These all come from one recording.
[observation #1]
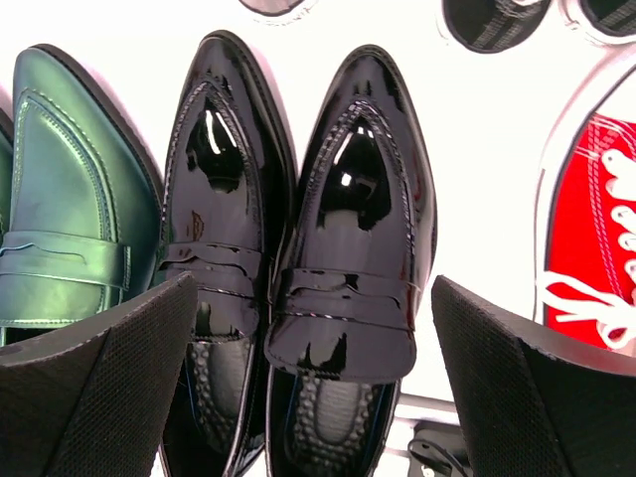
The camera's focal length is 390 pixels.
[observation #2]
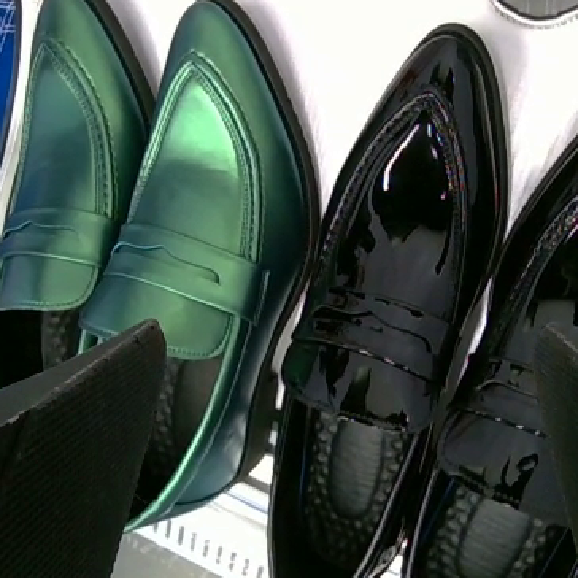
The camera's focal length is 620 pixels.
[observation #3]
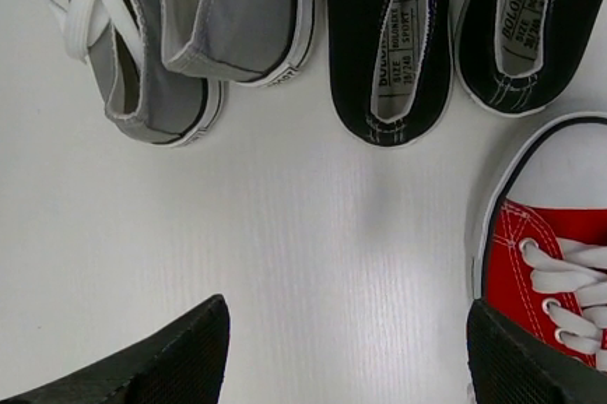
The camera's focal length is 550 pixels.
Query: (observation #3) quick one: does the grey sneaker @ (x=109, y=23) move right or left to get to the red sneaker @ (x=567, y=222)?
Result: right
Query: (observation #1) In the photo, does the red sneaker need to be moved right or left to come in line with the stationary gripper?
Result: left
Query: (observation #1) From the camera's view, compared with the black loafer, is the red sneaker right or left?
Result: right
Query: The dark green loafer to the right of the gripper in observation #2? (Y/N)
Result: N
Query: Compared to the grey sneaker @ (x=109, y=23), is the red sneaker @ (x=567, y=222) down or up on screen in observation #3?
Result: down
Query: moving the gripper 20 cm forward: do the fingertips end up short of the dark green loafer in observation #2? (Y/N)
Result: N
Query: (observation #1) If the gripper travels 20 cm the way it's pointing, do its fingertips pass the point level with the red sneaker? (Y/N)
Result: Y
